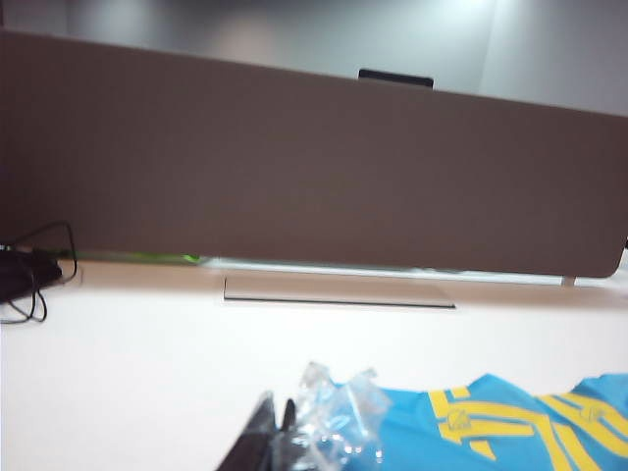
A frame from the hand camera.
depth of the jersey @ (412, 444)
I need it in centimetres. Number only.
34.7
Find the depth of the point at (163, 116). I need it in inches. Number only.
26.7
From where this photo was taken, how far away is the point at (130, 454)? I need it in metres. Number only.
0.353
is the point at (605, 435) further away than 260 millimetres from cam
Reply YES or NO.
YES.
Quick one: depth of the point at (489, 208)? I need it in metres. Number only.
0.828
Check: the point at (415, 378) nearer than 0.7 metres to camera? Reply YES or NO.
YES.
